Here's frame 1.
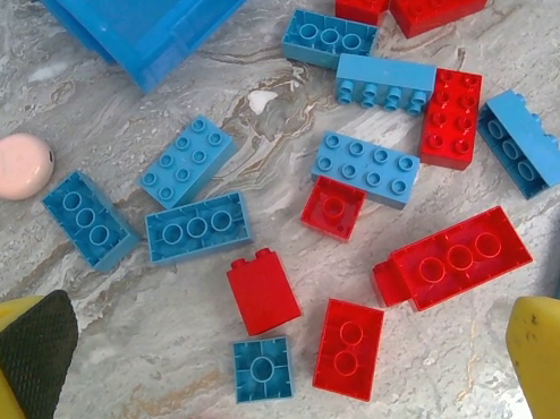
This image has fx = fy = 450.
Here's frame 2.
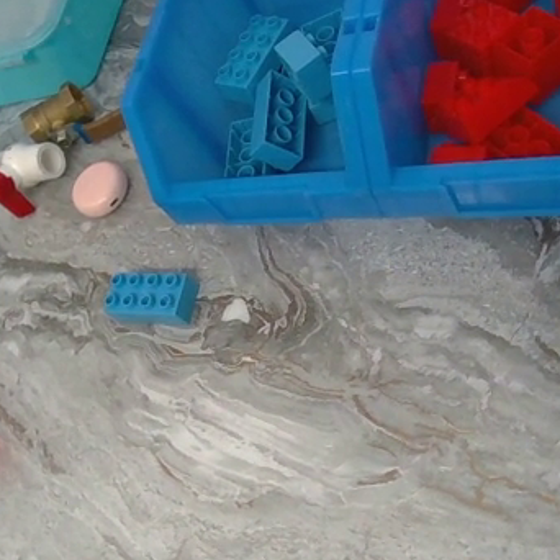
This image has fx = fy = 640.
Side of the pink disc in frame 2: left.
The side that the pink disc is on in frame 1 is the left.
